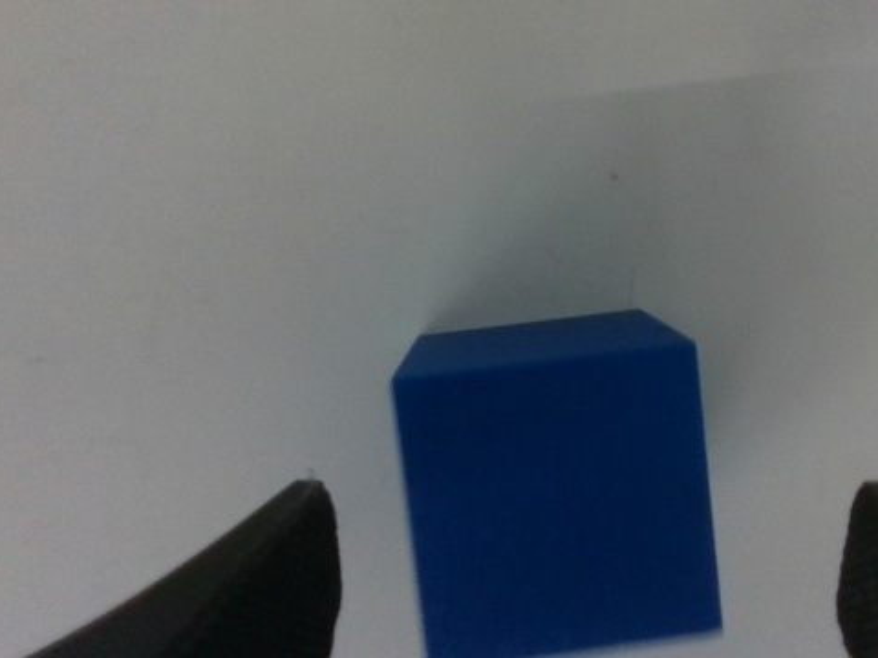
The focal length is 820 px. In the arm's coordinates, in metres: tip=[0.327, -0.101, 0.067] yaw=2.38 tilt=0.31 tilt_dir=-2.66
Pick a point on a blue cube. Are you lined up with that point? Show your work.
Blue cube: pixel (551, 417)
Where the gripper would land: (578, 544)
Error right in the picture ≈ -0.004 m
Error up in the picture ≈ 0.018 m
Picture right, in the arm's axes = (cos(yaw), sin(yaw)) = (cos(2.38), sin(2.38)) = (-0.724, 0.690)
Picture up, in the arm's axes = (-sin(yaw), cos(yaw)) = (-0.690, -0.724)
Move = error right × picture right + error up × picture up = -0.004 × (-0.724, 0.690) + 0.018 × (-0.690, -0.724) = (-0.010, -0.016) m
New position = tip + move = (0.327, -0.101) + (-0.010, -0.016) = (0.317, -0.117) m
Length of the move = √((-0.010)² + (-0.016)²) = 0.019 m
Lined up (within 0.02 m)? 0.019 < 0.02, so yes
